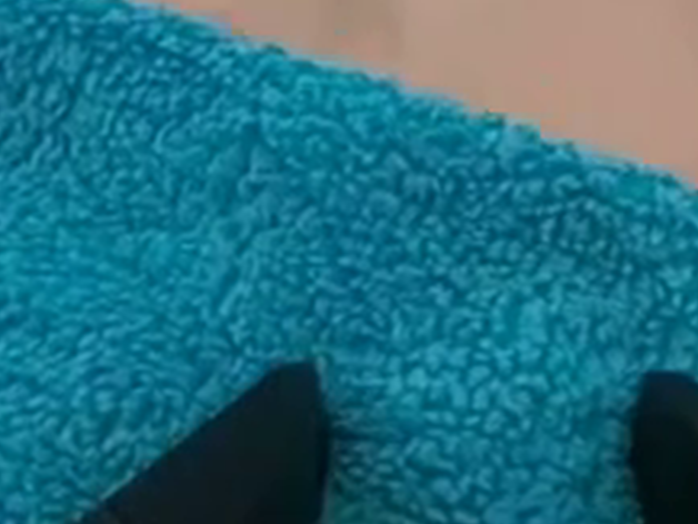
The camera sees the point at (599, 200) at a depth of 105 millimetres.
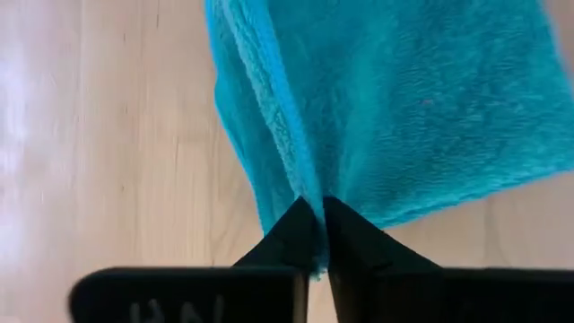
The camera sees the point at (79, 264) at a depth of 189 millimetres.
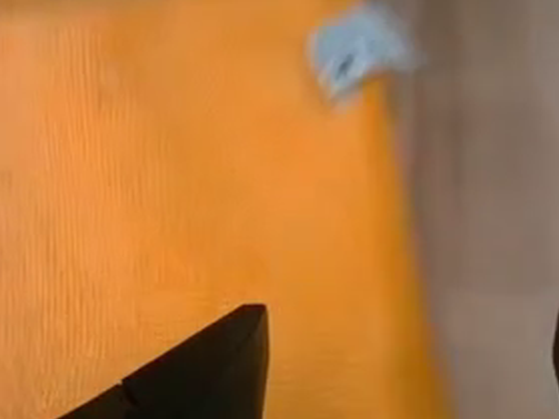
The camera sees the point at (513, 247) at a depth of 150 millimetres.
